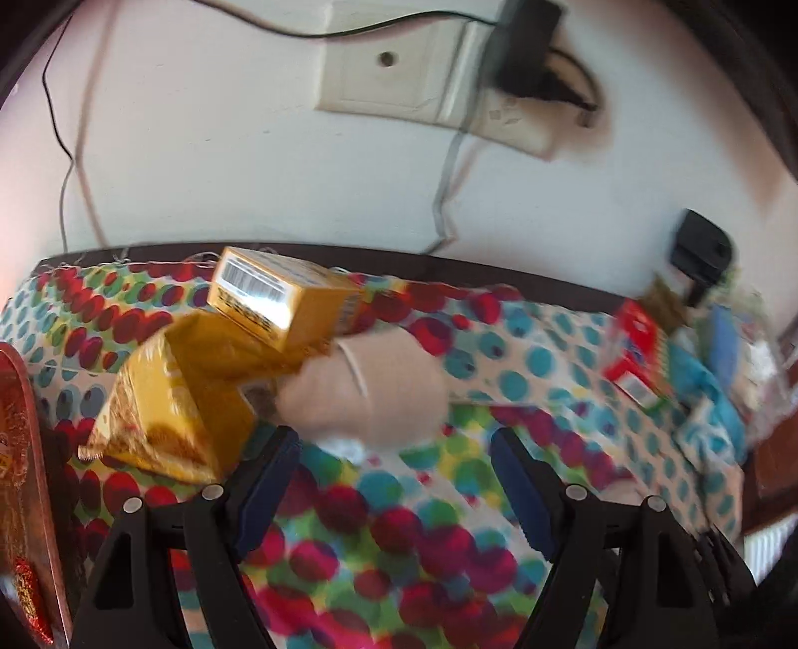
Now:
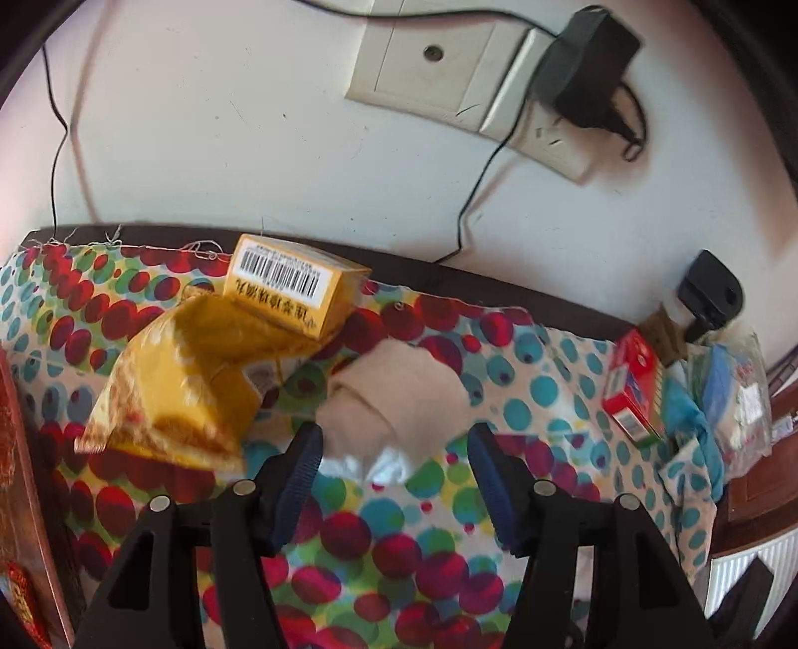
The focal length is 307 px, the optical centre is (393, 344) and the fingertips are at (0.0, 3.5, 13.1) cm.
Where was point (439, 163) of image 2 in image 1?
[408, 158]
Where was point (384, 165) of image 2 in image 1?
[359, 166]
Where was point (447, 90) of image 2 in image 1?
[403, 90]
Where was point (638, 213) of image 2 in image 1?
[610, 180]
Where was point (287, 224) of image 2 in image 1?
[279, 231]
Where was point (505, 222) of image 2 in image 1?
[483, 207]
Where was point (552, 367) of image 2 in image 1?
[545, 339]
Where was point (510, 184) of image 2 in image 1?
[480, 169]
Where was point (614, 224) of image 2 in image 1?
[589, 194]
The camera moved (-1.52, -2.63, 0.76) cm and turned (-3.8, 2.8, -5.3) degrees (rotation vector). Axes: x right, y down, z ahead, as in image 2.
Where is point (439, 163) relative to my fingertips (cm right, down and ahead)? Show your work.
Same point in image 1: (408, 158)
Lens distortion: too large to triangulate
Estimated depth ≈ 17.6 cm
Right of the camera ≈ 3.0 cm
Down from the camera ≈ -11.9 cm
Offset = (right, down, depth) - fingertips = (3.0, -11.9, 17.6) - (0.0, 3.5, 13.1) = (3.0, -15.4, 4.5) cm
Between the fingers? no
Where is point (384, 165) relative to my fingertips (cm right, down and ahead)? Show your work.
Same point in image 1: (359, 166)
Lens distortion: too large to triangulate
Estimated depth ≈ 17.9 cm
Right of the camera ≈ -0.6 cm
Down from the camera ≈ -11.8 cm
Offset = (right, down, depth) - fingertips = (-0.6, -11.8, 17.9) - (0.0, 3.5, 13.1) = (-0.6, -15.3, 4.8) cm
Between the fingers? no
